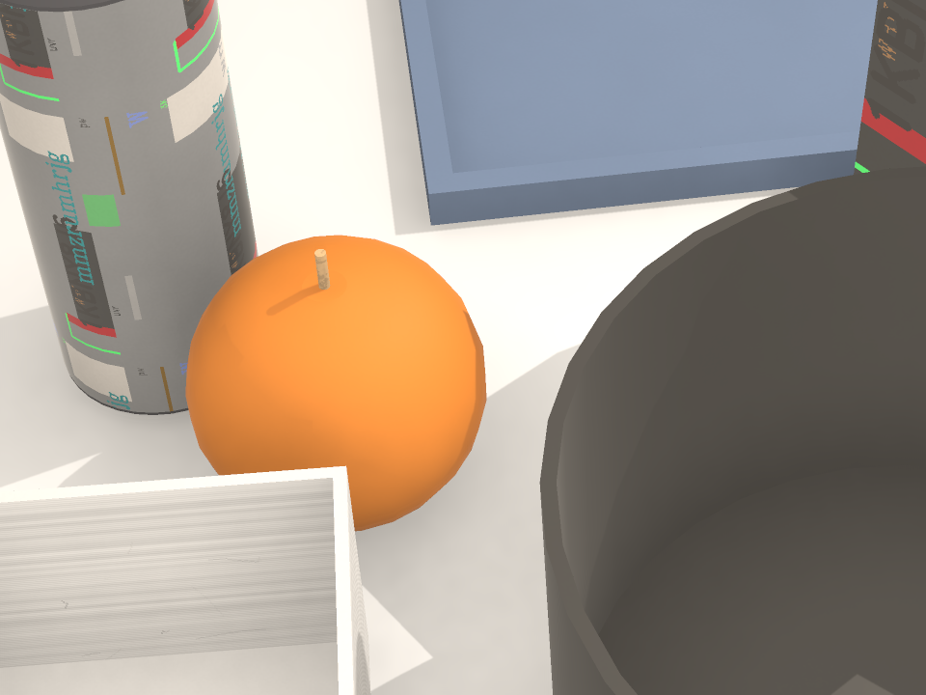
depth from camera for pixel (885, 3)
0.456m

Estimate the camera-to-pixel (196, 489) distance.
0.410m

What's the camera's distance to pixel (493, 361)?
0.513m

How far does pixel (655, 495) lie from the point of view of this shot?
0.448m

